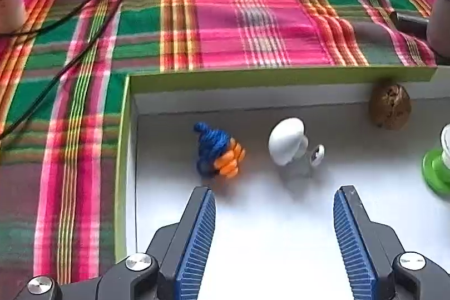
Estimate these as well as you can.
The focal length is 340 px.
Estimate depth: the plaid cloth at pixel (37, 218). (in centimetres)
14.5cm.
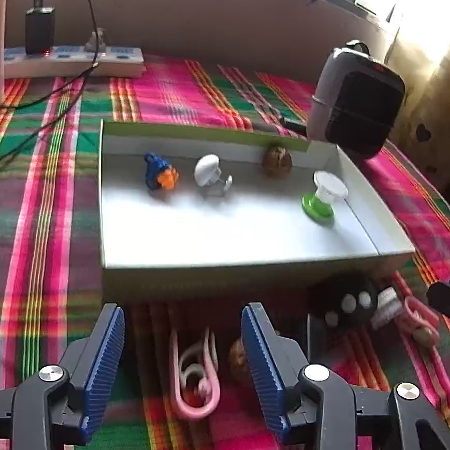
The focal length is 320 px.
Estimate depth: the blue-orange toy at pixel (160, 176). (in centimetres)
23.8cm.
